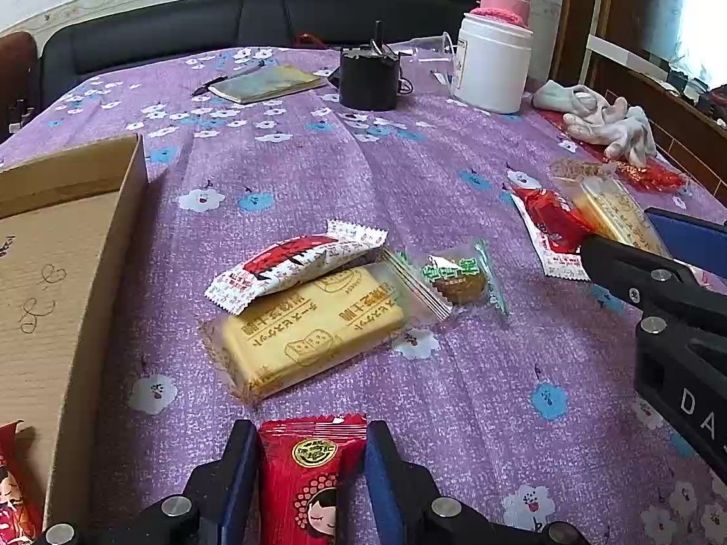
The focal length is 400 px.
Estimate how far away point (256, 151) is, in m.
0.251
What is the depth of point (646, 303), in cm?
8.8
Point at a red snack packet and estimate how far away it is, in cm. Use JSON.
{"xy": [308, 502], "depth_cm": 10.2}
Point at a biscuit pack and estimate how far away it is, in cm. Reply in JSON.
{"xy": [614, 212], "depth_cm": 11.2}
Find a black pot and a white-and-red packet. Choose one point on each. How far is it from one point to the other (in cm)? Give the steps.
Black pot: at (369, 77), depth ≈ 30.5 cm
White-and-red packet: at (295, 264), depth ≈ 15.4 cm
Difference in the image plane ≈ 21.1 cm
Depth difference = 30.5 - 15.4 = 15.1 cm
Straight-line distance = √(difference in the image plane² + depth difference²) = √(21.1² + 15.1²) = 25.9 cm
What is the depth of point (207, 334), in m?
0.153
